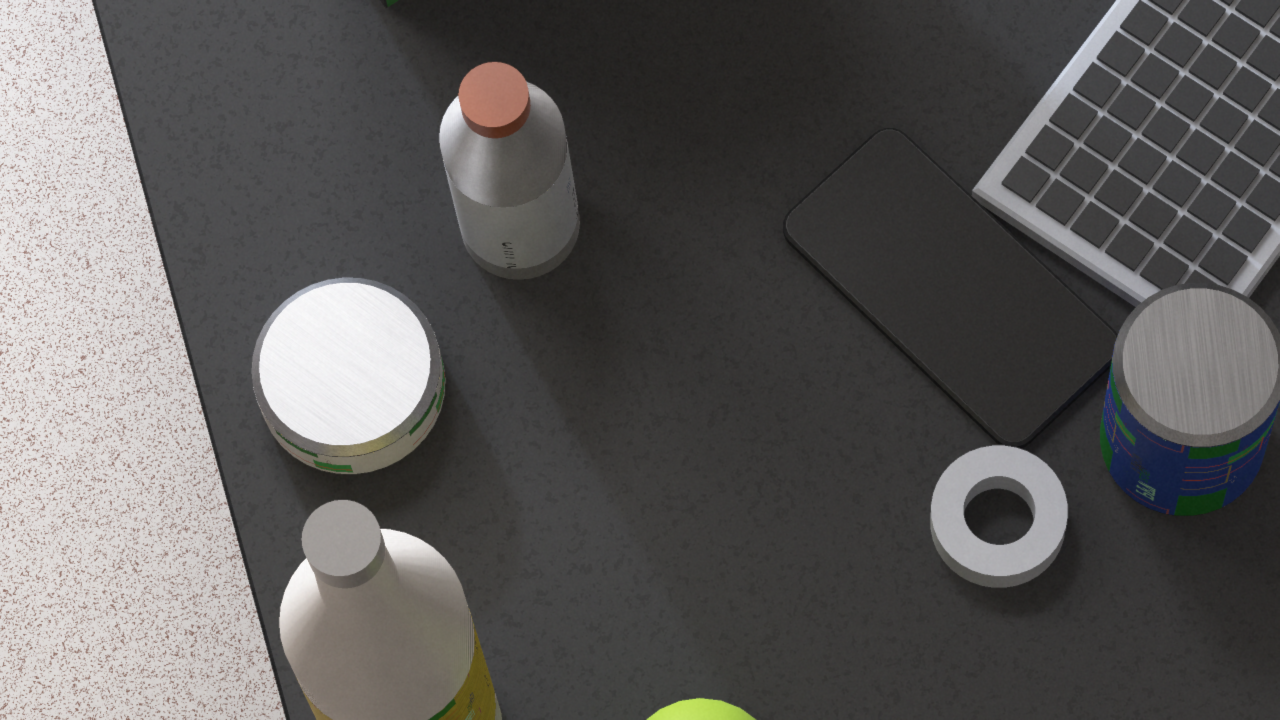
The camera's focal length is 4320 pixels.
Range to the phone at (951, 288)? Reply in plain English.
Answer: From the lens, the phone at (951, 288) is about 196 cm away.
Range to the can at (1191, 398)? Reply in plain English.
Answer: From the lens, the can at (1191, 398) is about 183 cm away.
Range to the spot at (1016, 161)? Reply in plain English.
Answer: From the lens, the spot at (1016, 161) is about 197 cm away.
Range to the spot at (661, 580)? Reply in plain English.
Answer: From the lens, the spot at (661, 580) is about 193 cm away.
